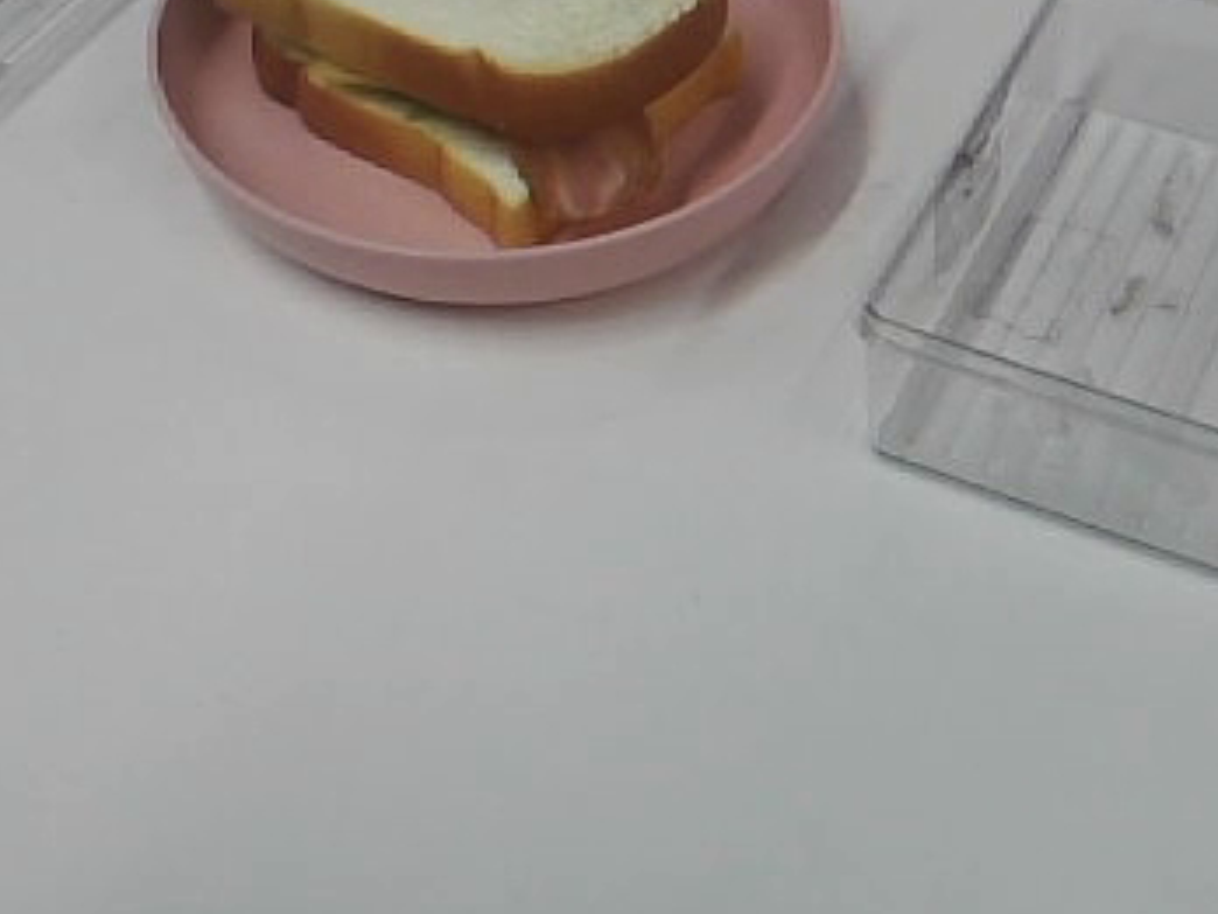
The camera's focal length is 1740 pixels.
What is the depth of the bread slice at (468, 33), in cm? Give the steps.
Physical size ~ 13.1 cm
Endpoints: (271, 33), (722, 33)
Size in pixels = 722 - 271 = 451 px
Depth = focal length * physical size / size in pixels = 1740 * 13.1 / 451 = 50.5 cm
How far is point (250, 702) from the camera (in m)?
0.418
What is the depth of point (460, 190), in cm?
50.9
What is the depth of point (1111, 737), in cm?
42.3
